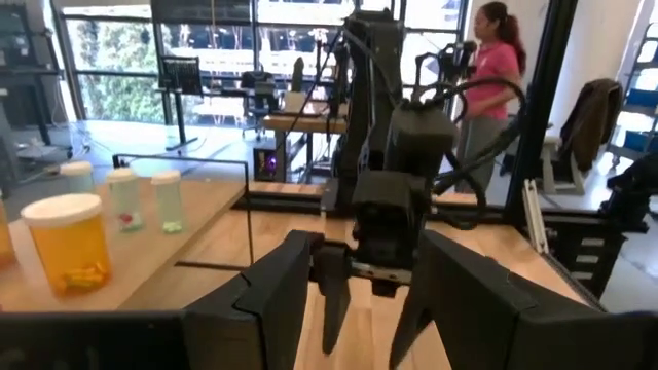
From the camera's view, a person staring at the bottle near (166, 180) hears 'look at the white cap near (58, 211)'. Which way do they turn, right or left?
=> left
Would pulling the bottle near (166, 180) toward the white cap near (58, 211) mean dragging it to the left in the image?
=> yes
